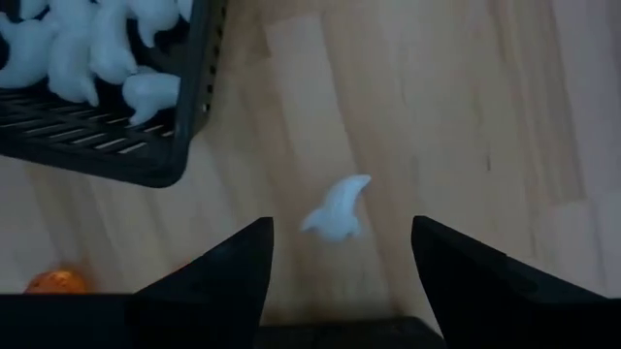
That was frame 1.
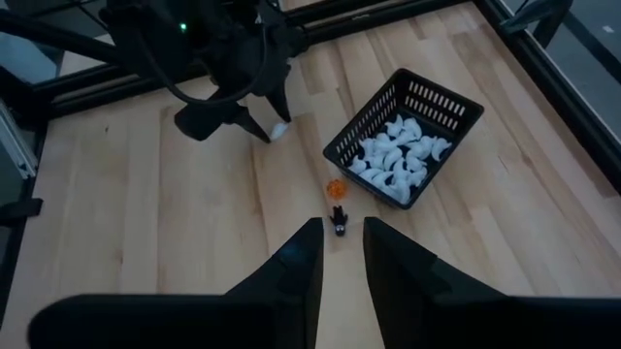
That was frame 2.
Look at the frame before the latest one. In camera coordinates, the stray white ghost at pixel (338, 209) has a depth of 14 centimeters.
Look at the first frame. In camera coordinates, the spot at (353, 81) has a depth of 13 centimeters.
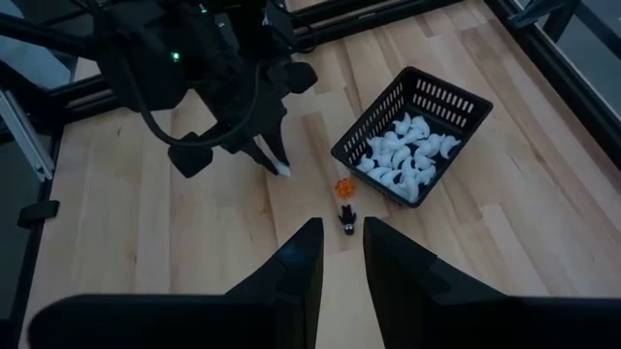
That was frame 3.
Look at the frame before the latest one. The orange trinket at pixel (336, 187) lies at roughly 38 centimeters from the camera.
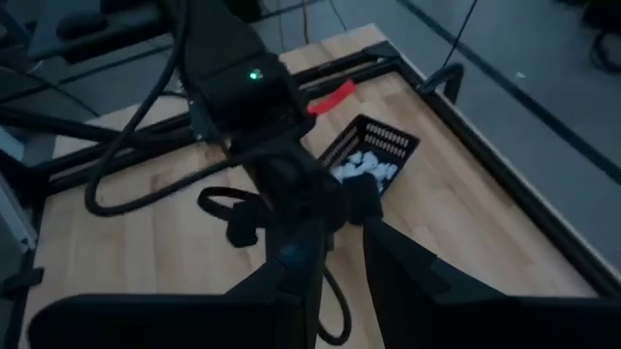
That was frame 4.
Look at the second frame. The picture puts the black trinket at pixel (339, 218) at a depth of 36 centimeters.
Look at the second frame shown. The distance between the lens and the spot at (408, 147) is 39 centimeters.
